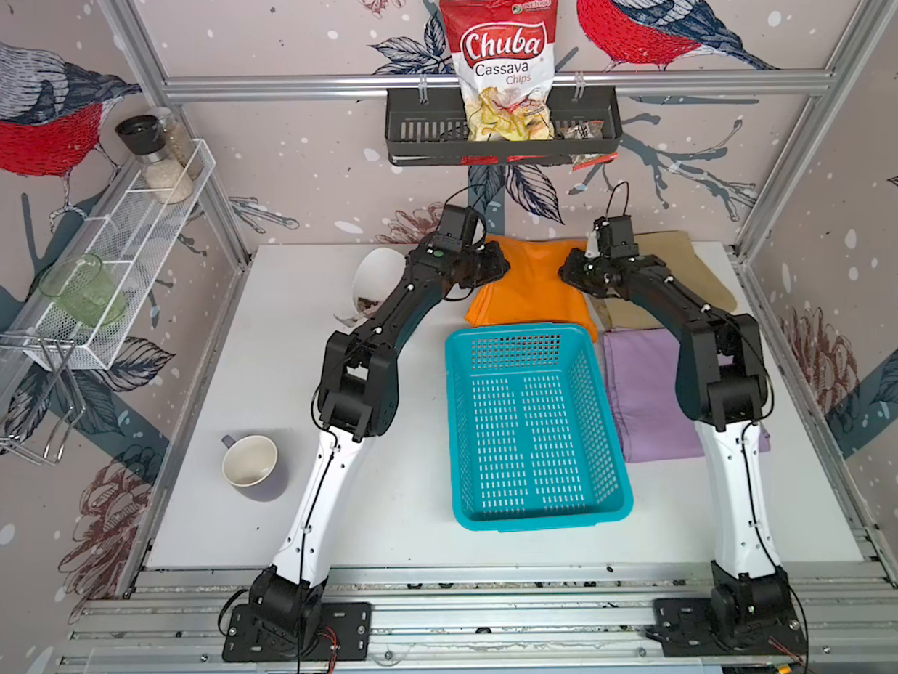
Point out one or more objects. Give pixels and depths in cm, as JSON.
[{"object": "small red snack packet", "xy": [605, 157], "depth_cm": 91.0}, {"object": "clear spice jar", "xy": [181, 143], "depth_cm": 87.1}, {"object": "black lid spice jar", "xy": [168, 183], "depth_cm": 84.4}, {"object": "red cassava chips bag", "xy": [506, 86], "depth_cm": 85.2}]
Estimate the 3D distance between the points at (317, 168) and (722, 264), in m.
0.940
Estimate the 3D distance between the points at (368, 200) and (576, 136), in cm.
49.8
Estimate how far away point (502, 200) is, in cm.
120.2
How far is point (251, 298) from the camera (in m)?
1.198
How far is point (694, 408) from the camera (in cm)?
66.6
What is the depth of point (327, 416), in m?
0.687
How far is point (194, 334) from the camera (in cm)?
114.6
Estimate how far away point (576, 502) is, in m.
0.869
